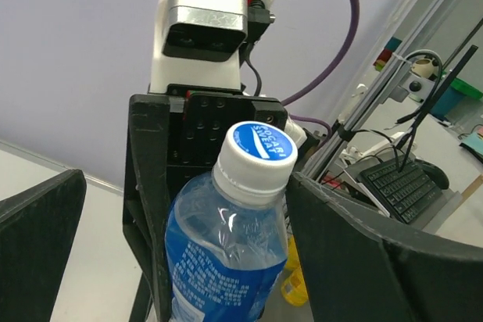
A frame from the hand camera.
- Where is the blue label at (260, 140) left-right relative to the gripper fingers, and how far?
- right by 0.031 m
